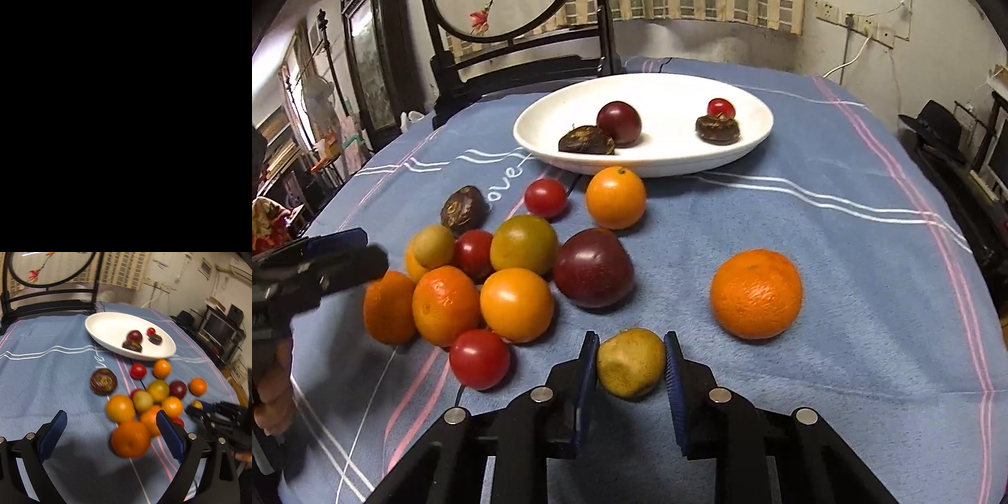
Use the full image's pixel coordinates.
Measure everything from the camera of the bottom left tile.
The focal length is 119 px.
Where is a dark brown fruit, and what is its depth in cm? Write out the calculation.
Location: (104, 382)
Opposite edges: (90, 381), (117, 381)
Size in the image = 117 - 90 = 27 px
True size ≈ 4.0 cm
Depth = focal length * true size / size in the image = 119 * 4.0 / 27 = 17.6 cm
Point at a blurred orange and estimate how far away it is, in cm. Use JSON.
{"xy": [130, 438], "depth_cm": 10.7}
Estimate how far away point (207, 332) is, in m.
1.013
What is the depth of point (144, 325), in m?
0.374
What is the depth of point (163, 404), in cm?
16.3
